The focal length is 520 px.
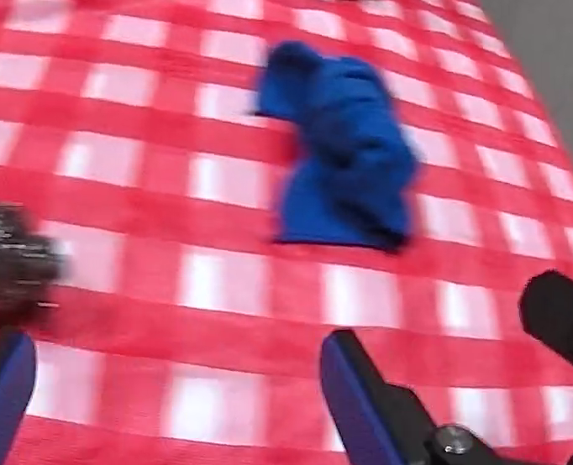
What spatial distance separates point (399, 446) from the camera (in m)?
0.09

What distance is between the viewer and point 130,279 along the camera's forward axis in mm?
204

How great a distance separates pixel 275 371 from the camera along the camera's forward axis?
0.665 feet

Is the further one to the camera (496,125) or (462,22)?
(462,22)

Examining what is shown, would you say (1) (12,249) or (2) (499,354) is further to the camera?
(2) (499,354)

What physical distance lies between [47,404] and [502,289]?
0.23 metres

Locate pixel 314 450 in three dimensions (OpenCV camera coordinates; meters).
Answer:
(0.014, 0.085, 0.189)

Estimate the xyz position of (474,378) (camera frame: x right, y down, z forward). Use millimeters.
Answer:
(93, 70, 231)

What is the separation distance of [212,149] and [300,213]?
56 millimetres

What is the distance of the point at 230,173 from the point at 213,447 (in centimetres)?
13.3

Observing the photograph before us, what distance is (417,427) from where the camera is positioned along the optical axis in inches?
3.52

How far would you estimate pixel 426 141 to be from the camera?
31.9cm

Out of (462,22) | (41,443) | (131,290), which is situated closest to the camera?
(41,443)

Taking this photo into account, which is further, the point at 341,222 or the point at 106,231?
the point at 341,222

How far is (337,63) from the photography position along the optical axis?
0.27 meters

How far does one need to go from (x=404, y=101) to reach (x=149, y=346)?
0.24m

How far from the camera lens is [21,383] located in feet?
0.33

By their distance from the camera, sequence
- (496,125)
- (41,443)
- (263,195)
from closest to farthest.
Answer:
1. (41,443)
2. (263,195)
3. (496,125)

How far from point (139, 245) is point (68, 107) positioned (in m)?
0.09

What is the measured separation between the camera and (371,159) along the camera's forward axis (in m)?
0.24

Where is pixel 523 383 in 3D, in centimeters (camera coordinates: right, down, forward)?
(12.6, 7.7, 23.9)

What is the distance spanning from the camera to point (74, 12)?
0.29m

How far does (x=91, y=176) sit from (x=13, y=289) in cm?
8.1
